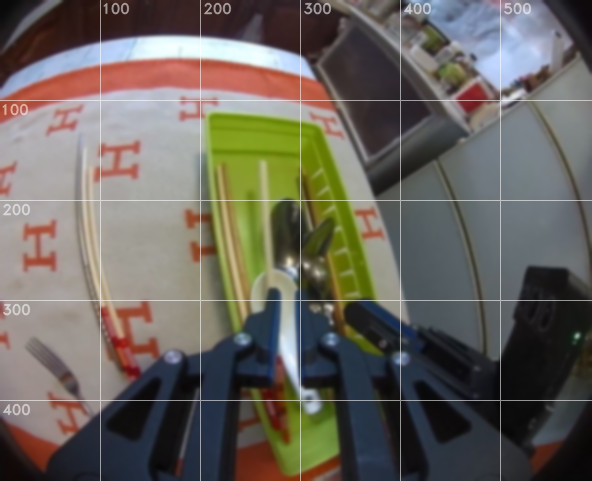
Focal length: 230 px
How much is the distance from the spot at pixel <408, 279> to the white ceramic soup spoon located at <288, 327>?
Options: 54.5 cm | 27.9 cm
54.5 cm
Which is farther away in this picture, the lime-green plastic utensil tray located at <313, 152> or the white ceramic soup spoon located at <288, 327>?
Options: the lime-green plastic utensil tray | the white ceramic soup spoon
the lime-green plastic utensil tray
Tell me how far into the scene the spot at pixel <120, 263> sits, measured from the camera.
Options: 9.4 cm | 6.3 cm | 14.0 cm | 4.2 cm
14.0 cm
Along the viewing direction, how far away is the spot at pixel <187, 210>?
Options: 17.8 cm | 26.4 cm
17.8 cm
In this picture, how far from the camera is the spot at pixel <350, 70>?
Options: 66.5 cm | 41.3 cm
66.5 cm
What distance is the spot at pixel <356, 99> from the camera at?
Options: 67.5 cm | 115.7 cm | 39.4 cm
67.5 cm
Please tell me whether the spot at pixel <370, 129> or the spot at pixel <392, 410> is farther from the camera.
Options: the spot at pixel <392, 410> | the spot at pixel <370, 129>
the spot at pixel <370, 129>
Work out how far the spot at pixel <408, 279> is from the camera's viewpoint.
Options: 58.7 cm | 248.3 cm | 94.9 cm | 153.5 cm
58.7 cm
